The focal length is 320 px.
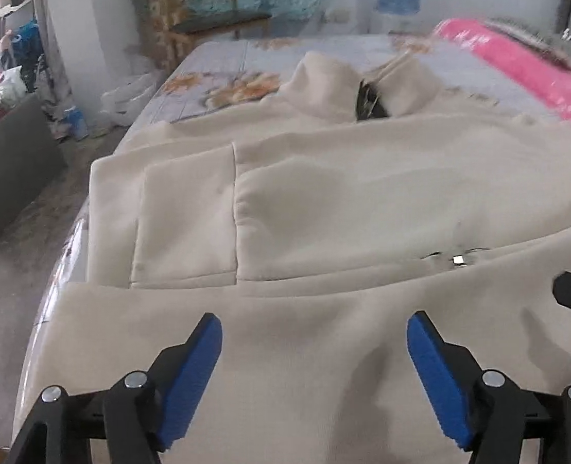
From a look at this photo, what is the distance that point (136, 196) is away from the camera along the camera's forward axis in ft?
0.681

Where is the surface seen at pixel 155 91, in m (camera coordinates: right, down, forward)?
(-0.661, -0.698, 1.379)

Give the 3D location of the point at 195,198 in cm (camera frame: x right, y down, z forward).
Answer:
(-5.8, -2.2, 19.9)

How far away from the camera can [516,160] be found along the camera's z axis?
0.216 m

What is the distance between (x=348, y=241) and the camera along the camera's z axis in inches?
6.81

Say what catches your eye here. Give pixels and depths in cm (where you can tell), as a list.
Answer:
- large cream jacket [365,199]: 20.3 cm
- grey panel [2,173]

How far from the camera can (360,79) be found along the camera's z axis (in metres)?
0.299

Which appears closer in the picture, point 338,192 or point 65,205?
point 338,192

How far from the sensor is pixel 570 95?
0.334m

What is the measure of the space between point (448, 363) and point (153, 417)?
8.0cm

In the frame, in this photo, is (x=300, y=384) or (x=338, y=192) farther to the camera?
(x=338, y=192)

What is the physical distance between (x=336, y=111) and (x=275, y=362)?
23.8cm

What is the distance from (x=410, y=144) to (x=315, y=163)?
3.35 inches

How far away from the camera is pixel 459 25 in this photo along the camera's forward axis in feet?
2.054

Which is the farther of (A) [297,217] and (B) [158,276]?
(A) [297,217]

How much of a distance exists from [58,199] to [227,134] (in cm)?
117.5

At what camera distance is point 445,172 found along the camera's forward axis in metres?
0.215

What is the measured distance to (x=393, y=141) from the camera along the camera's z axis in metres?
0.244
